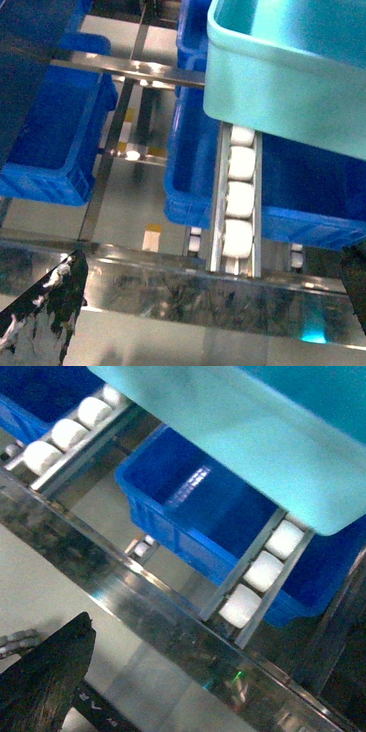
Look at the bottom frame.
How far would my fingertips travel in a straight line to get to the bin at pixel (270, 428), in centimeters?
15.6 cm

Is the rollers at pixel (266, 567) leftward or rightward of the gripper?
right

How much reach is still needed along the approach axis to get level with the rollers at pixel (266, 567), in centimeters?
14.0 cm

